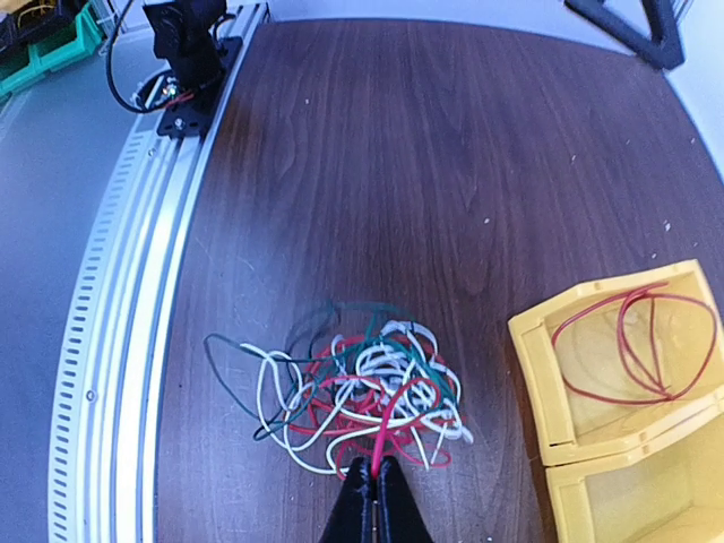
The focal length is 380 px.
Report the depth value at pixel [672, 354]. Report lengths in mm. Number only.
277
Could you estimate how far pixel [655, 334] is from the camera, in mm? Number only.
298
How far from the camera would you say pixel [285, 302] is, in mm? Number only.
320
Work out how far pixel [82, 307] is from the camera's viewpoint. Report lengths in mm. Number only.
313
Find the depth of pixel [529, 151]. Report lengths in mm. Number only.
390
